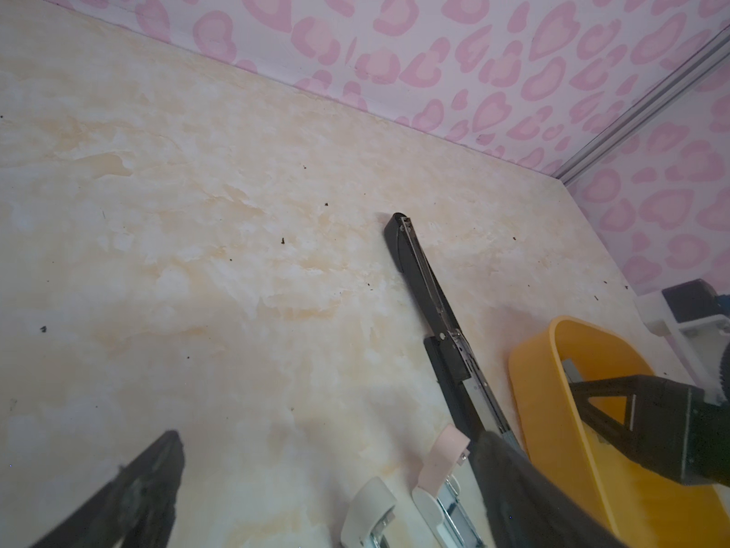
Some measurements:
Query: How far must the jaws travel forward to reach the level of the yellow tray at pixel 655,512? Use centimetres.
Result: 10.9 cm ahead.
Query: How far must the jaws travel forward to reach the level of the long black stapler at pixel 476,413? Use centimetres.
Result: 13.0 cm ahead.
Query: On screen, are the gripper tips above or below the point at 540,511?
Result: The gripper tips appear above the point at 540,511 in the frame.
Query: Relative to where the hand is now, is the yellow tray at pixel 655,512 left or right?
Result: Confirmed: right.
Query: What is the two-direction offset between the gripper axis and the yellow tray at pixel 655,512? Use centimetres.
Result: To center the yellow tray at pixel 655,512 on the tool axis, the gripper moves 33.3 cm to the right and 25.1 cm down.
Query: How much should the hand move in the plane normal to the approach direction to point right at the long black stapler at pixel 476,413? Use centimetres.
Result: It's 13.7 cm to the right and 14.2 cm down.
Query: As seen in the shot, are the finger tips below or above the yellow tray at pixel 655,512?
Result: The finger tips appear above the yellow tray at pixel 655,512 in the shot.
